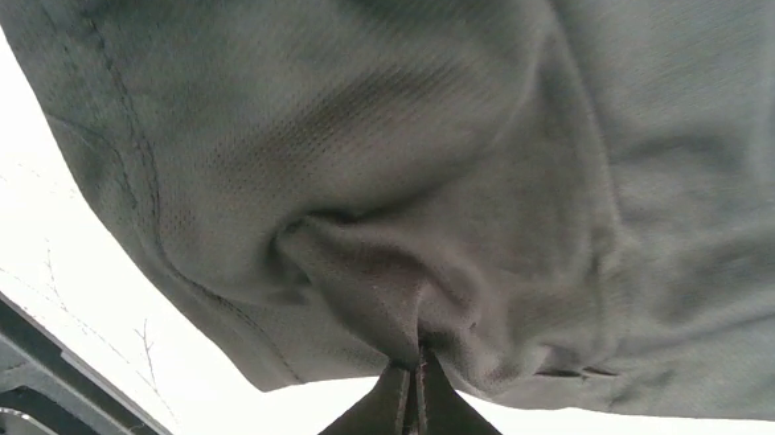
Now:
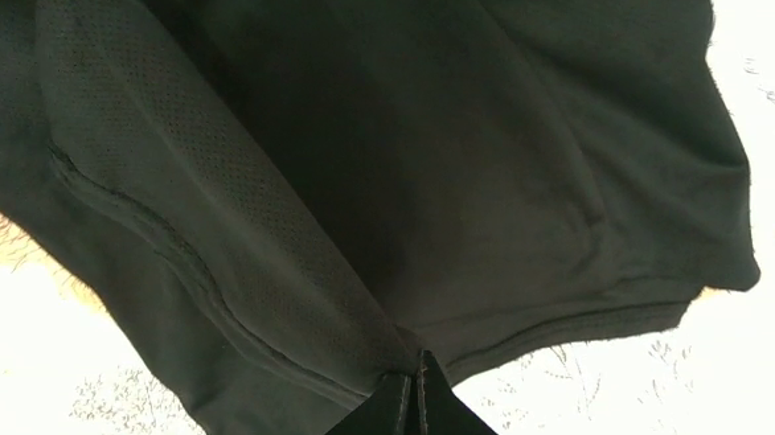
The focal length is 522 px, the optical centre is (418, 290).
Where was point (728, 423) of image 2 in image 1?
out of view
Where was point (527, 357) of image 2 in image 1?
out of view
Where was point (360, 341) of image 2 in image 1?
moved
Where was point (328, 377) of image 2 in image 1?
moved
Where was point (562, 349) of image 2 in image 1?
out of view
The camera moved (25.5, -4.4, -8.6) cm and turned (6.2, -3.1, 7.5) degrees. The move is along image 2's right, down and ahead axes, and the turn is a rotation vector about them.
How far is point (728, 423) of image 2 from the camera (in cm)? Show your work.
Match in image 1: out of view, so can't triangulate
Depth: about 30.2 cm
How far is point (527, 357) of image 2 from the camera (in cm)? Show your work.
Match in image 1: out of view, so can't triangulate
Depth: about 25.3 cm
